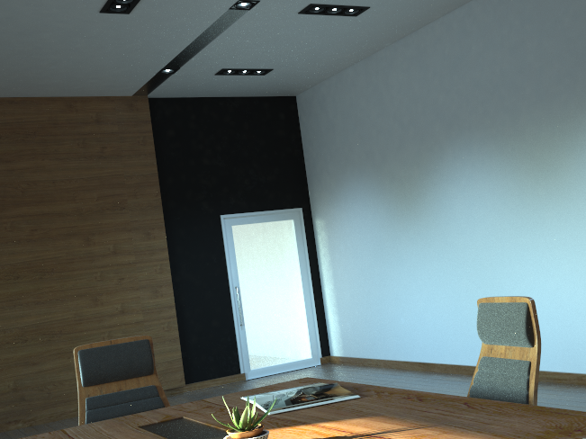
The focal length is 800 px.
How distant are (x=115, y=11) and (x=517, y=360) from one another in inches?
195

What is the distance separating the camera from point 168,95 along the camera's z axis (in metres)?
10.2

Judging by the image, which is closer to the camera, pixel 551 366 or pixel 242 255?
pixel 551 366

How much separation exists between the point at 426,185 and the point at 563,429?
653cm

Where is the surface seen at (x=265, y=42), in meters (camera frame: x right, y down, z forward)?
(-0.28, -1.83, 8.36)

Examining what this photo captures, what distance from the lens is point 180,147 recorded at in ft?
33.6

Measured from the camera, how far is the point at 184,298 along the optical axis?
10.0 meters

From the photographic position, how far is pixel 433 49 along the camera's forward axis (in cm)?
837

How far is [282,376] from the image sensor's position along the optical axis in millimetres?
10184

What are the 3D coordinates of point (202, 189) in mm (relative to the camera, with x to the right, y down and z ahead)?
(-1152, -384, 10327)

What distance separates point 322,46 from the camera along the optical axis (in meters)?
8.75

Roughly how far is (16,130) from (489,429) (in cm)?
802

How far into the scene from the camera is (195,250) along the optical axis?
1018 centimetres

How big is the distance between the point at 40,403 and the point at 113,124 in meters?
3.37

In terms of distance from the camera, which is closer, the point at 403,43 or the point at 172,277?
the point at 403,43

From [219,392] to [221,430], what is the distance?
6.69 meters

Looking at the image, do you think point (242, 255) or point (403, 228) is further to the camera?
point (242, 255)

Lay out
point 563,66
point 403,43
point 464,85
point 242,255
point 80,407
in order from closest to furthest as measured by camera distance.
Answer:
point 80,407 < point 563,66 < point 464,85 < point 403,43 < point 242,255

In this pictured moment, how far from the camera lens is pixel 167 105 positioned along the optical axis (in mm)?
10241

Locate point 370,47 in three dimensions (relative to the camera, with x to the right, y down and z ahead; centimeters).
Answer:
(87, -194, 903)

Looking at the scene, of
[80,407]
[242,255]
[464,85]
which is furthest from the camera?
[242,255]

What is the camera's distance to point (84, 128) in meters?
9.63

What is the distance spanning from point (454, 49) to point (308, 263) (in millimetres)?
3906
